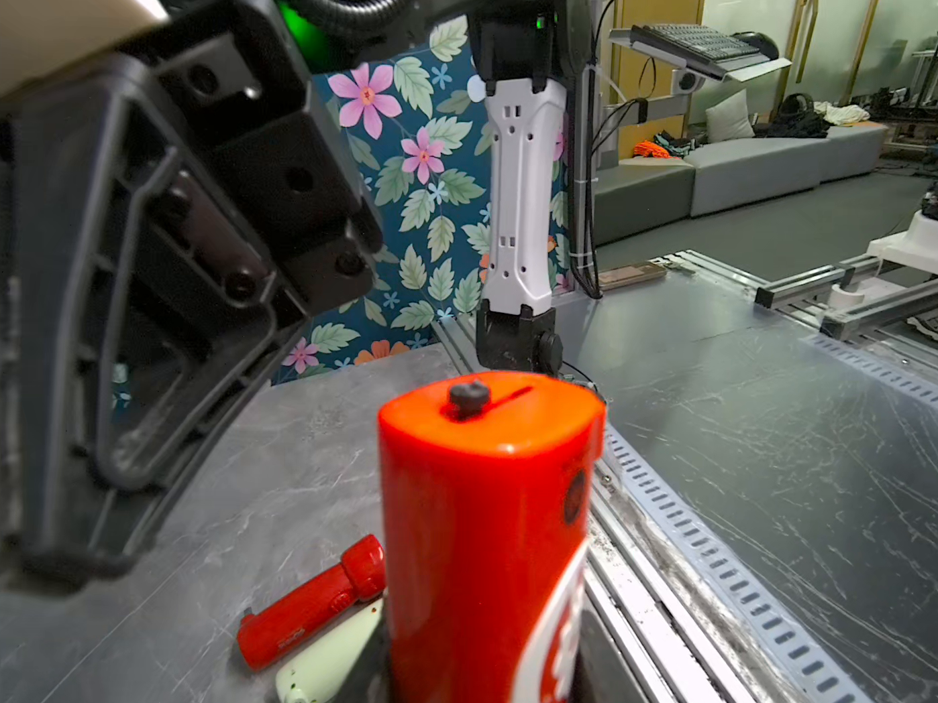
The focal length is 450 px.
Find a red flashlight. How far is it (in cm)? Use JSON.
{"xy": [491, 440], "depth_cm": 6.0}
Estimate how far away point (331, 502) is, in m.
0.47
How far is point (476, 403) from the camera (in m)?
0.07
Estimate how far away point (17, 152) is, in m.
0.08
